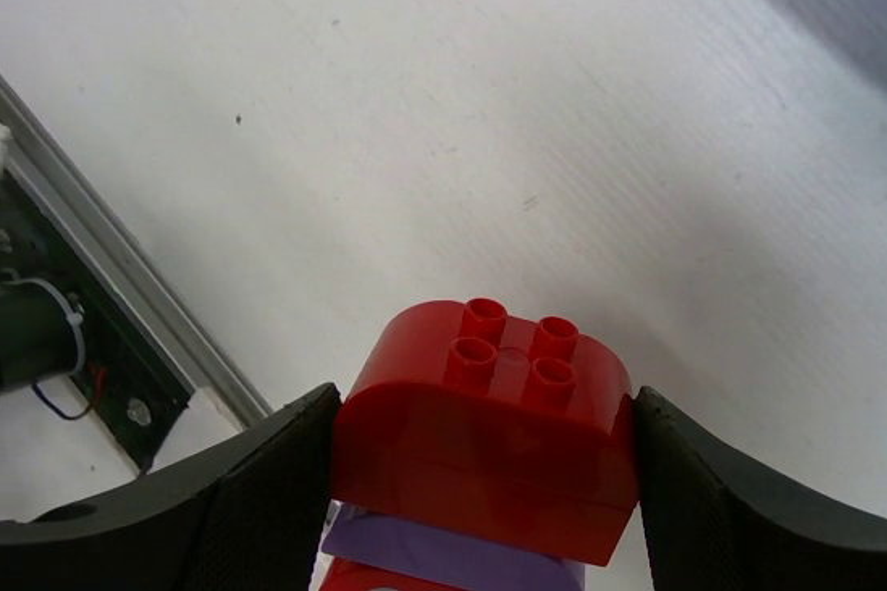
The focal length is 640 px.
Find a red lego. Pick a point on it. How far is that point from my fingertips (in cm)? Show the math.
Where the fingertips would meet: pixel (487, 399), depth ≈ 14.9 cm
Red lego: pixel (483, 425), depth ≈ 12.3 cm
Forward = object depth − fingertip depth = 12.3 − 14.9 = -2.6 cm
Right of the fingertips ≈ 0.0 cm
Down from the fingertips ≈ 0.2 cm
Total distance = √(forward² + right² + down²) = √((-2.6)² + 0.0² + 0.2²) = 2.6 cm
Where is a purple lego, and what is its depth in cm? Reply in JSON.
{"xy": [382, 541], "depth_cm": 14.3}
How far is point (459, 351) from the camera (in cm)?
12.7
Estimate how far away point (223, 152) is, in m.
0.32
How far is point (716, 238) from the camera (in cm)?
21.8
